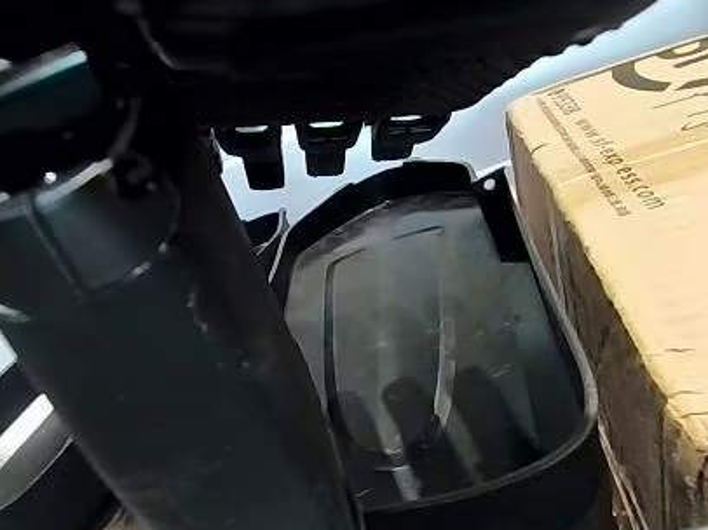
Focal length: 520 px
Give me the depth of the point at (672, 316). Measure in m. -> 0.16 meters
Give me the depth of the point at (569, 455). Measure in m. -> 0.14 meters
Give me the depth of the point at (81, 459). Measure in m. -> 0.20 meters
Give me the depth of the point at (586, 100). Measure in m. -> 0.30 meters
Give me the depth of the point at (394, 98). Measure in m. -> 0.07 meters
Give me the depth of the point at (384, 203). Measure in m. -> 0.38 meters
